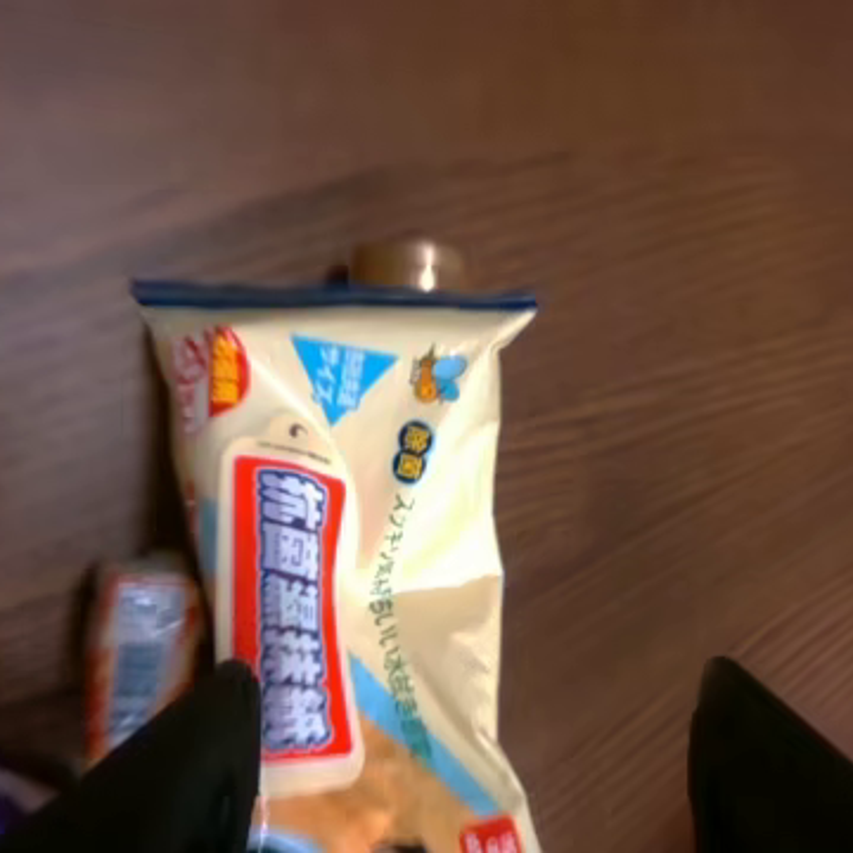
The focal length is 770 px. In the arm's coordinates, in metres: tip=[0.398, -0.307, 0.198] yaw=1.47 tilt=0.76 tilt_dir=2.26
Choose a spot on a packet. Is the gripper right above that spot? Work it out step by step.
Packet: pixel (335, 380)
Going straight down, the gripper lands at: (158, 562)
Error right in the image ≈ 0.045 m
Error up in the image ≈ 0.056 m
Image right, in the arm's axes = (cos(yaw), sin(yaw)) = (cos(1.47), sin(1.47)) = (0.101, 0.995)
Image up, in the arm's axes = (-sin(yaw), cos(yaw)) = (-0.995, 0.101)
Move = error right × image right + error up × image up = 0.045 × (0.101, 0.995) + 0.056 × (-0.995, 0.101) = (-0.051, 0.050) m
Target = tip + move = (0.398, -0.307) + (-0.051, 0.050) = (0.347, -0.257) m
Length of the move = √((-0.051)² + 0.050²) = 0.071 m
Lined up (within 0.02 m)? 0.071 ≥ 0.02, so no
